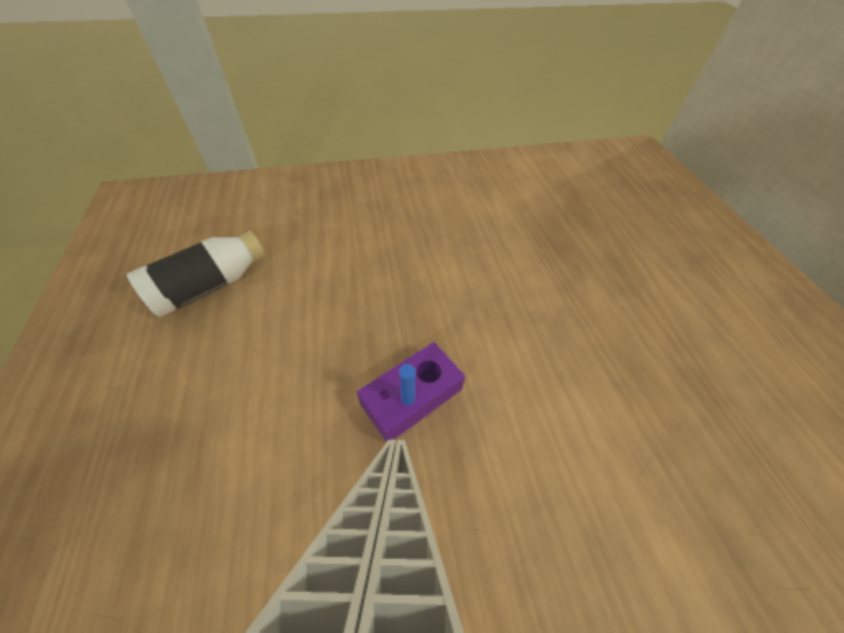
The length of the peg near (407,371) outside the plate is 4.6 centimeters.
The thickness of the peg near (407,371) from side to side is 1.1 centimeters.
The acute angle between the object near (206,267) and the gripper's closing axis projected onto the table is 42 degrees.
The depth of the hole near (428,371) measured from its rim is 2.4 centimeters.
